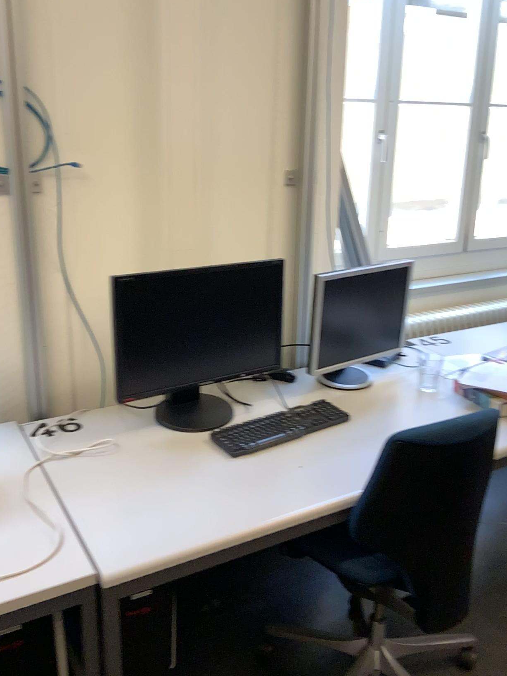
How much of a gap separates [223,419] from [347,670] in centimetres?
81

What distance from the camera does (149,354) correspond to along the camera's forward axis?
73.8 inches

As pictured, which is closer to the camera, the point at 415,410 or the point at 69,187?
the point at 69,187

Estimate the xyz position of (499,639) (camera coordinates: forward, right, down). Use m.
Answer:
(2.19, 0.80, 0.98)

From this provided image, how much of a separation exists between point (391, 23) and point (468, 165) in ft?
2.89

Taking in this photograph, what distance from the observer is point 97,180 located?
6.61ft

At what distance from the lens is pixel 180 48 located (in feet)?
6.40

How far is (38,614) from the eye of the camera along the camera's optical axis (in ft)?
4.41

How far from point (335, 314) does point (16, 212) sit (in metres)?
1.06

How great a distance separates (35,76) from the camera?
1823 mm

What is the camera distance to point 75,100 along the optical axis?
1.90m

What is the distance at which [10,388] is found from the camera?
2.03 meters

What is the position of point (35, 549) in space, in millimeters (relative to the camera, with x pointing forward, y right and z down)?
(1403, -459, 445)

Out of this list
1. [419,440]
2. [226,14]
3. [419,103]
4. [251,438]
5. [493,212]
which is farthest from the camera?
[493,212]

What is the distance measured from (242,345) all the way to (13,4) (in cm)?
114

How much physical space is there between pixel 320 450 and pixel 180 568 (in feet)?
1.86

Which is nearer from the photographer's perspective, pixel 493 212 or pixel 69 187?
pixel 69 187

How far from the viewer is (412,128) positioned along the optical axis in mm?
3278

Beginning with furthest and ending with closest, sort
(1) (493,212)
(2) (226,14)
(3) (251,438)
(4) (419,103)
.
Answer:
(1) (493,212)
(4) (419,103)
(2) (226,14)
(3) (251,438)

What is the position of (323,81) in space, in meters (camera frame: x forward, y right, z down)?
(2.26, 0.24, -0.89)

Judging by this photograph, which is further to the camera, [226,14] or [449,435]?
[226,14]

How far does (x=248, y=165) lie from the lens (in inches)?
88.9

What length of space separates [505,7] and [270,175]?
7.41ft
